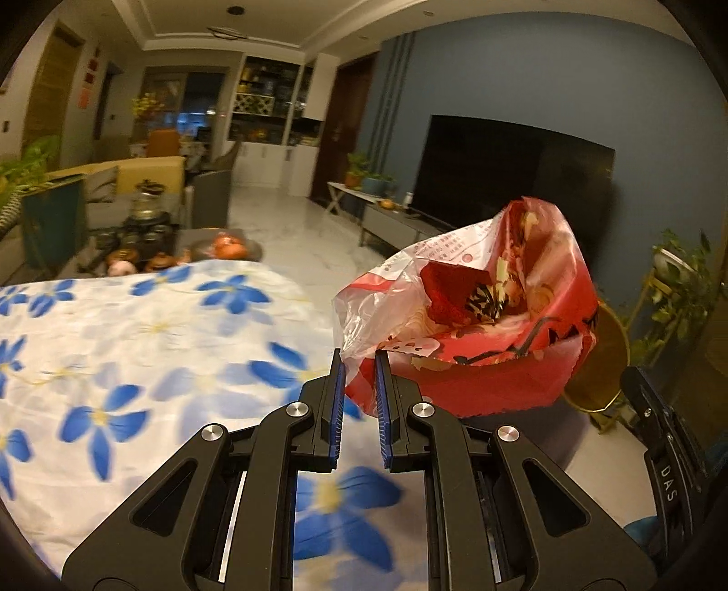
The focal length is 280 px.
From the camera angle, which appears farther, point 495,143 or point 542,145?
point 495,143

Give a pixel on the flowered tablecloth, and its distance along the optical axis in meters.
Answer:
(137,355), 0.195 meters

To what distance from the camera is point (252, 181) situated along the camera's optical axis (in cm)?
416.3

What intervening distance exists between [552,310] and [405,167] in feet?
8.563

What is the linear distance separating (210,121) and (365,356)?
4970 millimetres

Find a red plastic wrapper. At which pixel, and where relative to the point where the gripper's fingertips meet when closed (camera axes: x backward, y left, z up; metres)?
(478, 309), offset (0.020, -0.050, 0.026)

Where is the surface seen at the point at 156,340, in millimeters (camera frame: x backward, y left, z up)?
(-216, 202, -50)

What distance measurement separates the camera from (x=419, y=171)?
6.644 feet

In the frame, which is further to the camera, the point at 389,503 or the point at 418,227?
the point at 418,227

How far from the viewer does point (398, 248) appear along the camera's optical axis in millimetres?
1968

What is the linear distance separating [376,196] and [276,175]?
105.16 inches

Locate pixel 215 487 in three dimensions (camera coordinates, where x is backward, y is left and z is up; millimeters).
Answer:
(-44, 33, -44)

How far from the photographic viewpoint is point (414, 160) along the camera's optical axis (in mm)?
2282

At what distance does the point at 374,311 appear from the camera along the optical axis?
10.5cm

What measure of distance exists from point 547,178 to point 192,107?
4.843 m

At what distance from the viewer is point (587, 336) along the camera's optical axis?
0.076 metres

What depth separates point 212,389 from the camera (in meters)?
0.183

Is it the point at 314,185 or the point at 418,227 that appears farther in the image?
the point at 314,185

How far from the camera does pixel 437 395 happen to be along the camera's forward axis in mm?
92
